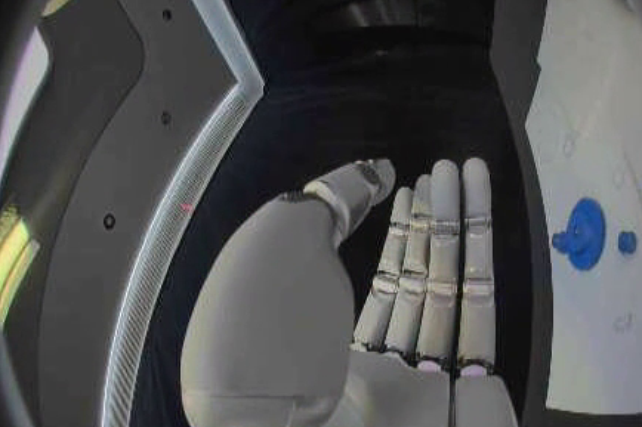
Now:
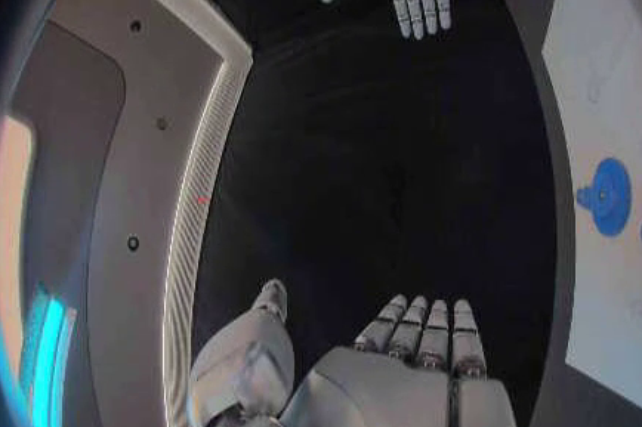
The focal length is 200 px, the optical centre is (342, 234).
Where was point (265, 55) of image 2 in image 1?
[275, 92]
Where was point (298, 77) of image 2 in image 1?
[301, 121]
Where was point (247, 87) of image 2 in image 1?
[252, 117]
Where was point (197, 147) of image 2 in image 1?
[193, 155]
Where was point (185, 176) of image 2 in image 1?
[175, 179]
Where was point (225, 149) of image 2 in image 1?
[219, 168]
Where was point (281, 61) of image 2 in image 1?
[289, 102]
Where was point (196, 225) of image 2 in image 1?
[174, 230]
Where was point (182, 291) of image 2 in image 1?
[146, 292]
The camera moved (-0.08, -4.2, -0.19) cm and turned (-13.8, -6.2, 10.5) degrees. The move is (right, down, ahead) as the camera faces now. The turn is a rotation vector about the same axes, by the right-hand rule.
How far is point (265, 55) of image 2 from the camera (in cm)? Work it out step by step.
Same point in image 1: (275, 92)
Lens distortion: too large to triangulate
Depth by eye ≈ 128.6 cm
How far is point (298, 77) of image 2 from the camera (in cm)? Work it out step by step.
Same point in image 1: (301, 121)
Lens distortion: too large to triangulate
Depth by eye ≈ 102.4 cm
